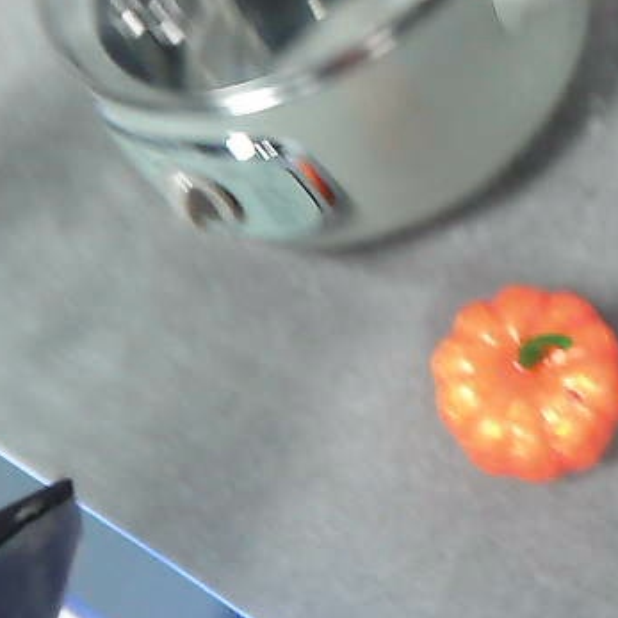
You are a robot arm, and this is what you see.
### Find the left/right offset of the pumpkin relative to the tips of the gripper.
About 0.067 metres right, I think.

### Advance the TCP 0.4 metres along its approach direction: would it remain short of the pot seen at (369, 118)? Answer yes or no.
No.

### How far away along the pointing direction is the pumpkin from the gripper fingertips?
0.173 metres ahead.

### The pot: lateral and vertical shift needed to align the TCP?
Approximately 0.003 metres right and 0.041 metres up.

